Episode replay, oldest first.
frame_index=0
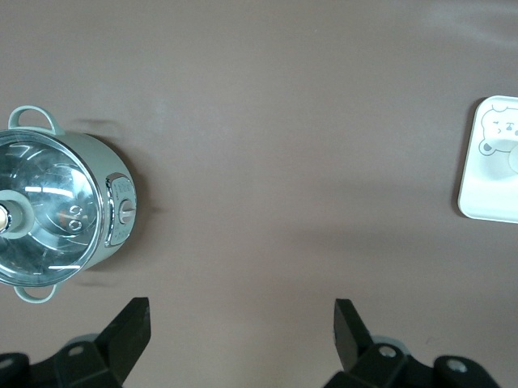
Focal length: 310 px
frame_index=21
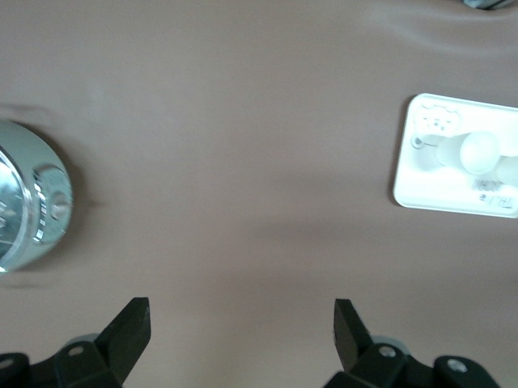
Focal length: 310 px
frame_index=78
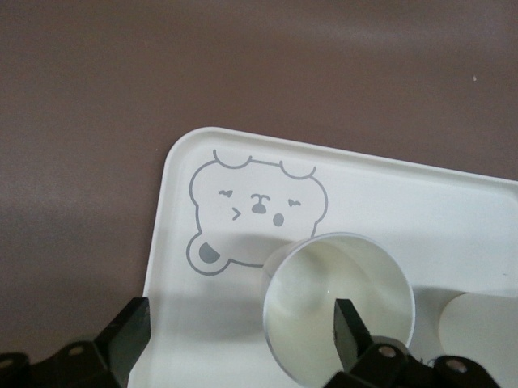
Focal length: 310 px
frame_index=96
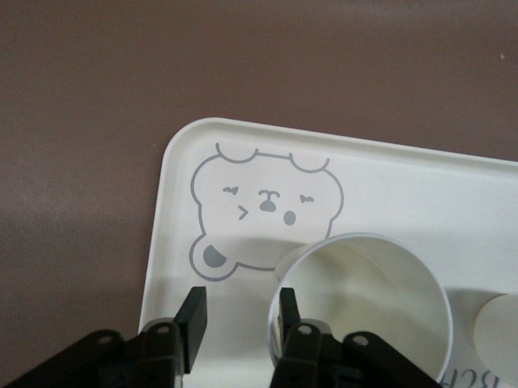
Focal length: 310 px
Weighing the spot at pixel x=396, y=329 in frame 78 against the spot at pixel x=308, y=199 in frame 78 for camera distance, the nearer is the spot at pixel x=396, y=329 in frame 78.
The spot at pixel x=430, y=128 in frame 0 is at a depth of 56.8 cm.
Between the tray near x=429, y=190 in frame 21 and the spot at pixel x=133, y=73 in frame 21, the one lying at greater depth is the tray near x=429, y=190 in frame 21.
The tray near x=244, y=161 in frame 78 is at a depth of 23.3 cm.
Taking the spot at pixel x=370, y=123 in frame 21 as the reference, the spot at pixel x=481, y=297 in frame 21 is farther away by 9.1 cm.
